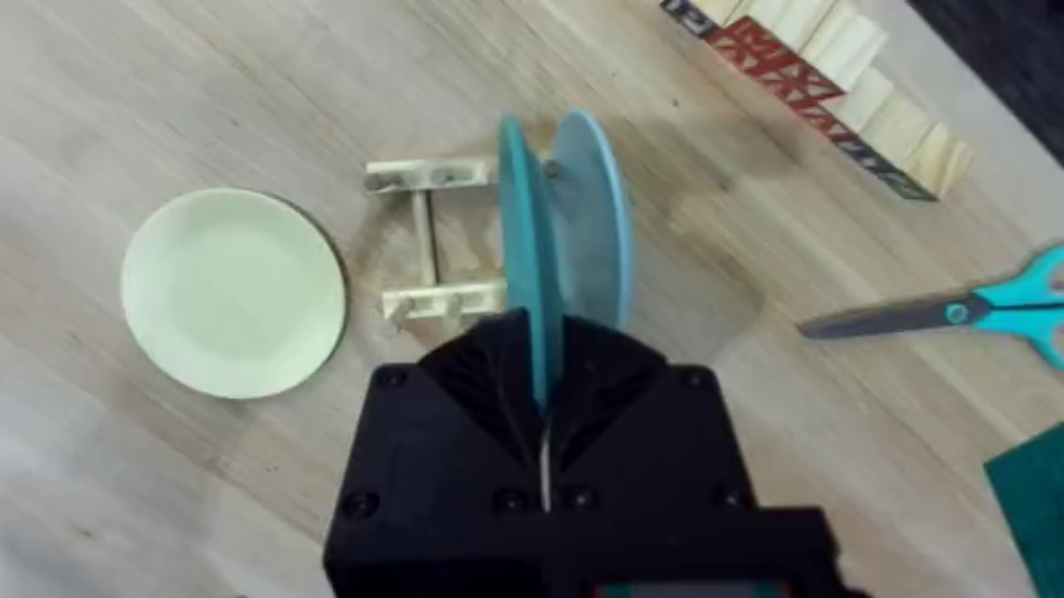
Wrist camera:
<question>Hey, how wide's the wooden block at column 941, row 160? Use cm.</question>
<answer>2.8</answer>
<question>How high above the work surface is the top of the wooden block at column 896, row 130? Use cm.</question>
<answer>2.9</answer>
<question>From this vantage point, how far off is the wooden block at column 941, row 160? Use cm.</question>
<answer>31.7</answer>
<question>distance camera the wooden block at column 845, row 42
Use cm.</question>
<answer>27.4</answer>
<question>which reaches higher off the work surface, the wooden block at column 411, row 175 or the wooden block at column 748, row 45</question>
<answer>wooden block at column 748, row 45</answer>
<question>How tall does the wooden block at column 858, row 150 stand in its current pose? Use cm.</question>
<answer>2.1</answer>
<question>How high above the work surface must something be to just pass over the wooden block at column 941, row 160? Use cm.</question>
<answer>3.0</answer>
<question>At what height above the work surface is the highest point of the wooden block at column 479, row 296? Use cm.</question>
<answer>1.9</answer>
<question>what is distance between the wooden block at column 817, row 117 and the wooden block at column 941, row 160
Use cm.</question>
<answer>6.7</answer>
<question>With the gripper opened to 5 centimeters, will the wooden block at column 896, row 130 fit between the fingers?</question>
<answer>Yep.</answer>
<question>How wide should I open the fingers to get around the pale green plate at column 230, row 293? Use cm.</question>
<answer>11.6</answer>
